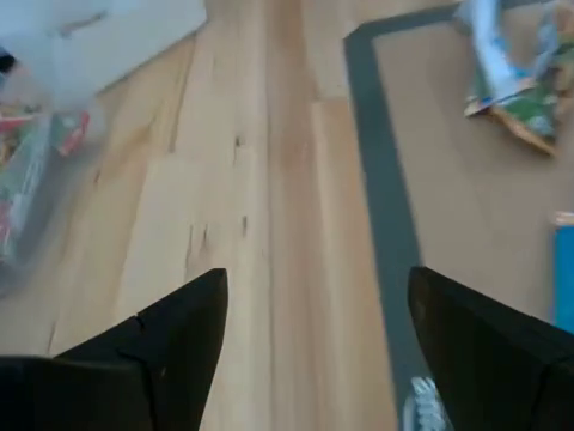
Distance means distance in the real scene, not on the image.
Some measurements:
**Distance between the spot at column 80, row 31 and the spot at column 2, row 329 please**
About 25.2 cm.

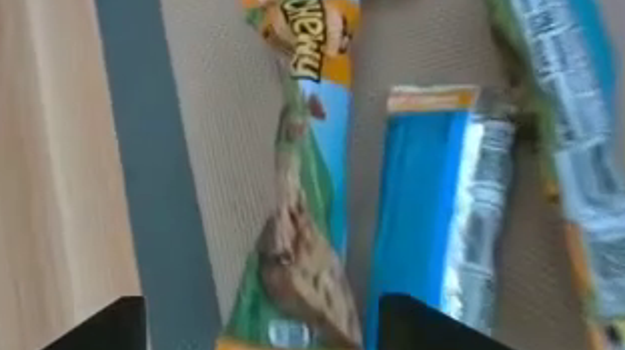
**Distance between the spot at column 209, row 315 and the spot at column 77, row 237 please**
About 5.4 cm.

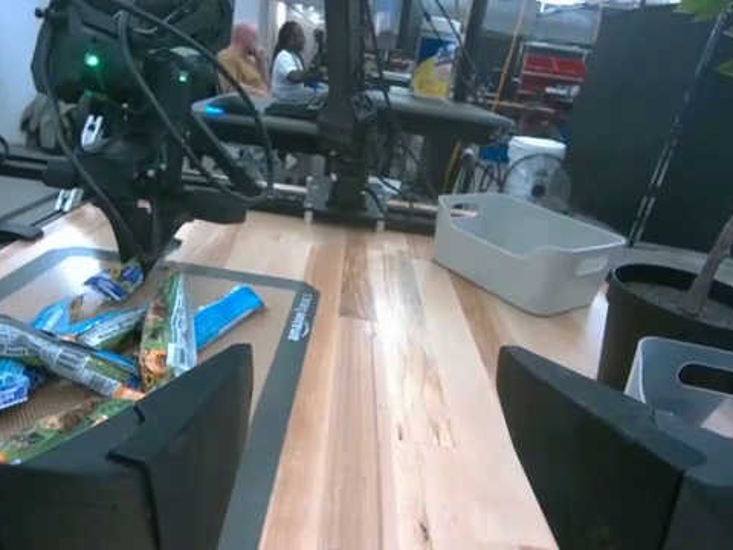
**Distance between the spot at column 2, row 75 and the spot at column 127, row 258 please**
About 392.0 cm.

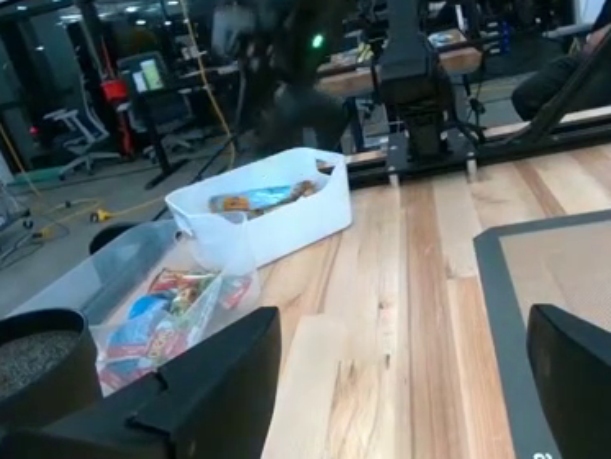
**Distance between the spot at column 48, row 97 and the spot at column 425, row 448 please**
About 505.9 cm.

